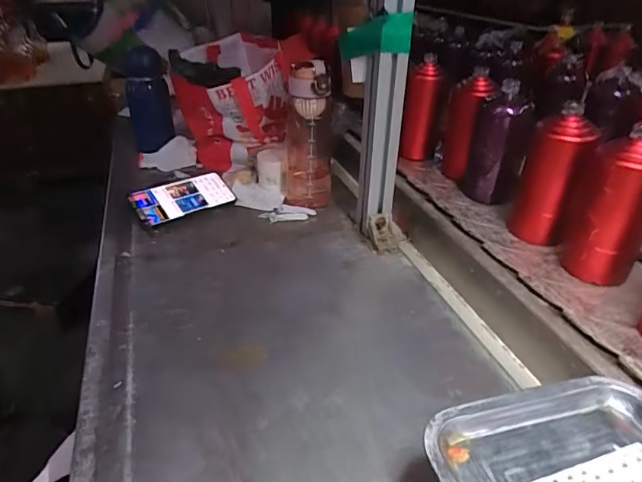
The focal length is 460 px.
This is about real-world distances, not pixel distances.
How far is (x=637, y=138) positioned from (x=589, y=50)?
3.402 ft

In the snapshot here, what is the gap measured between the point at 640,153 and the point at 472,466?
398mm

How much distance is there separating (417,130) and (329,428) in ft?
2.09

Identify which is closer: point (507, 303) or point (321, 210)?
point (507, 303)

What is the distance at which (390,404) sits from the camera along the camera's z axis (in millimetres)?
454

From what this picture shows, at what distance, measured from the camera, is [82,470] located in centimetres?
36.4

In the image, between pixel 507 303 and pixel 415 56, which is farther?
pixel 415 56

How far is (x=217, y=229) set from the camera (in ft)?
2.33

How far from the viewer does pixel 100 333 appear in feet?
1.63

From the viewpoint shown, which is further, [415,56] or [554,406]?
[415,56]

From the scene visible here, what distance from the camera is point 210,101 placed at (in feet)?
2.69

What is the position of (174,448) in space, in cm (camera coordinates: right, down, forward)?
(-12.5, 17.8, 39.4)

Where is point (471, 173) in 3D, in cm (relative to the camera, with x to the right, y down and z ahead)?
(25.6, -11.5, 78.3)

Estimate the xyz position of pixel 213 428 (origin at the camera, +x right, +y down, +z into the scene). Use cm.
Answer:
(-9.6, 16.9, 41.4)

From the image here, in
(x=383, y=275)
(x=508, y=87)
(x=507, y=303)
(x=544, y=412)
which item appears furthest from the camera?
(x=508, y=87)

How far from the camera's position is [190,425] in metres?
0.42

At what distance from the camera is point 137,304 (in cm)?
54.5

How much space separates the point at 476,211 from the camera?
73.9cm

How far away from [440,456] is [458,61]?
3.706ft

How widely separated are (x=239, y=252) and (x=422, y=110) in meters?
0.47

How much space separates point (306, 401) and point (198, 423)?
102mm

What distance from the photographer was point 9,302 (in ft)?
4.70

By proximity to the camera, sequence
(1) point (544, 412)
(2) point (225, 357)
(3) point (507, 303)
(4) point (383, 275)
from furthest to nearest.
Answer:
1. (4) point (383, 275)
2. (3) point (507, 303)
3. (2) point (225, 357)
4. (1) point (544, 412)
